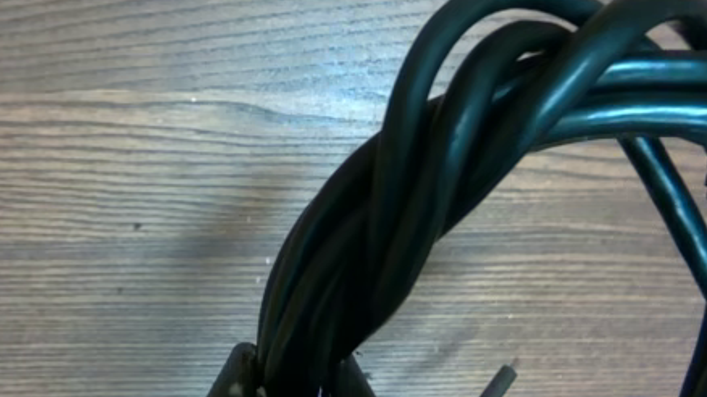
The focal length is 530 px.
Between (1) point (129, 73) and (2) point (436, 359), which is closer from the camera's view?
(1) point (129, 73)

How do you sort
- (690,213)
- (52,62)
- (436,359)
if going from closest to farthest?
(690,213), (52,62), (436,359)

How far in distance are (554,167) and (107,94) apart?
9.05 inches

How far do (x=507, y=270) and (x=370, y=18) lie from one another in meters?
0.147

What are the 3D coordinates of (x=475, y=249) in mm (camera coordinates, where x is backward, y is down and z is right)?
(-278, 26, 62)

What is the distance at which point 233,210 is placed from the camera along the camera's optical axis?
0.257m

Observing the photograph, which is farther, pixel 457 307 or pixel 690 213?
pixel 457 307

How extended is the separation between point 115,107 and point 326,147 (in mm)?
106

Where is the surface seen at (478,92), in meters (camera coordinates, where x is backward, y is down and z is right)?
(-0.068, -0.013, 0.016)

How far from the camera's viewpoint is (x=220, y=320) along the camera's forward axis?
0.846ft

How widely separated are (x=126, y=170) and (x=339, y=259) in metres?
0.204

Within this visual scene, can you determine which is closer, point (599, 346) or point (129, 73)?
point (129, 73)

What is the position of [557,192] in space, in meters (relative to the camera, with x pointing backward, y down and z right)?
(-0.284, -0.003, 0.106)

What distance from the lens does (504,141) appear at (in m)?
0.070

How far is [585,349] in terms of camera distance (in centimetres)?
29.0

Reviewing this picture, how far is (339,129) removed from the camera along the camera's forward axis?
26.4cm

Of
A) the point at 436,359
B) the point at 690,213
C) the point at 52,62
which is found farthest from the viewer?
the point at 436,359

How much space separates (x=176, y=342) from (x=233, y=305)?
0.110 ft

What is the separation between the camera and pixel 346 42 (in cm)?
26.3

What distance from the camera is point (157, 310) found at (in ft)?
0.829

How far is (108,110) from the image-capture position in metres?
0.245

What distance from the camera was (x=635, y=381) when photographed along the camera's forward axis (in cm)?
29.6

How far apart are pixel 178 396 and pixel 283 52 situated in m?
0.179
